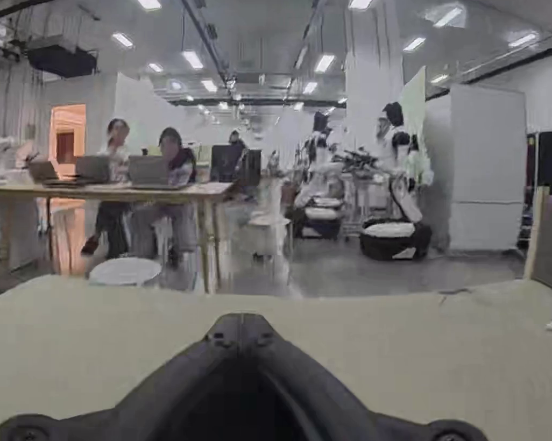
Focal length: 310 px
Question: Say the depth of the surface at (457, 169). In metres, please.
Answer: Looks like 2.767 m.

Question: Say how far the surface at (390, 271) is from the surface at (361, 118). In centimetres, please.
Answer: My estimate is 386.4 cm.

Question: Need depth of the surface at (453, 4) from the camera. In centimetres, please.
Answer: That's 533.4 cm.

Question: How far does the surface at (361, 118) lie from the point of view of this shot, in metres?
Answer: Looks like 5.548 m.

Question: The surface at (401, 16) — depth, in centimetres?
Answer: 597.9 cm from the camera.

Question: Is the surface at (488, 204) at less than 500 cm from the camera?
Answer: yep

